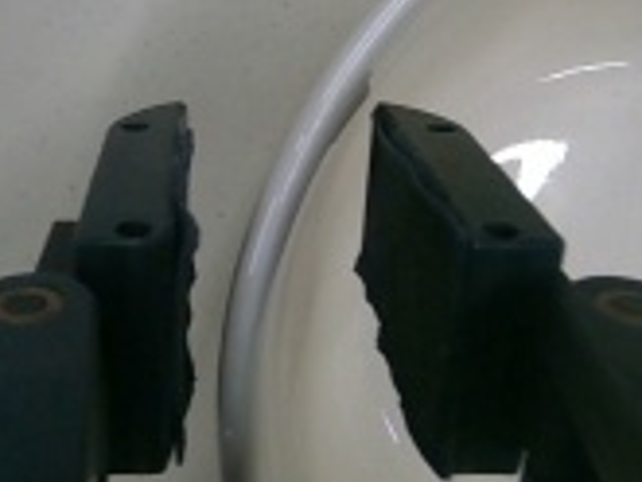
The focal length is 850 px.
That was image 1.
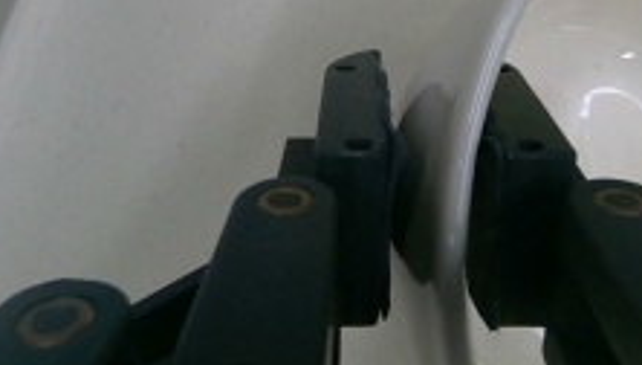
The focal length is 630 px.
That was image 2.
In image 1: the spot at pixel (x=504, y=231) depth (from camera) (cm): 8.2
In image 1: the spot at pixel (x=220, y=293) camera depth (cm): 14.4
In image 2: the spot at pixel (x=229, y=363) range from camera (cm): 5.5
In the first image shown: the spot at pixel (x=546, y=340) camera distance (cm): 8.2
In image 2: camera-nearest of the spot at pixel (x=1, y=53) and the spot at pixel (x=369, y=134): spot at pixel (x=369, y=134)
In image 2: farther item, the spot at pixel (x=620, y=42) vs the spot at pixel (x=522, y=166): spot at pixel (x=620, y=42)
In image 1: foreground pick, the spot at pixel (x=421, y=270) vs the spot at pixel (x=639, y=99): spot at pixel (x=421, y=270)
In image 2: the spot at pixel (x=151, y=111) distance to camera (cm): 15.6
